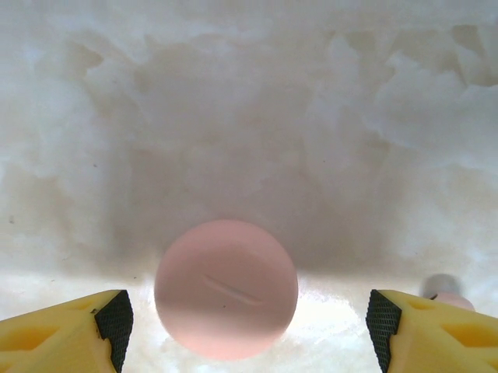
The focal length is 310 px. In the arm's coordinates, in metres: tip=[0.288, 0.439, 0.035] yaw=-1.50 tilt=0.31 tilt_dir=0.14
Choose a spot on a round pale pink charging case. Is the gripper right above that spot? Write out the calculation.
Round pale pink charging case: at (223, 303)
Going straight down, the gripper lands at: (251, 296)
Error right in the picture ~ -0.009 m
Error up in the picture ~ -0.002 m
Picture right, in the arm's axes = (cos(yaw), sin(yaw)) = (cos(-1.50), sin(-1.50)) = (0.071, -0.997)
Picture up, in the arm's axes = (-sin(yaw), cos(yaw)) = (0.997, 0.071)
Move = error right * picture right + error up * picture up = -0.009 * (0.071, -0.997) + (-0.002) * (0.997, 0.071) = (-0.003, 0.009) m
New position = tip + move = (0.288, 0.439) + (-0.003, 0.009) = (0.285, 0.448) m
Length of the move = sqrt((-0.003)**2 + 0.009**2) = 0.009 m
Lined up (within 0.02 m)? 0.009 < 0.02, so yes
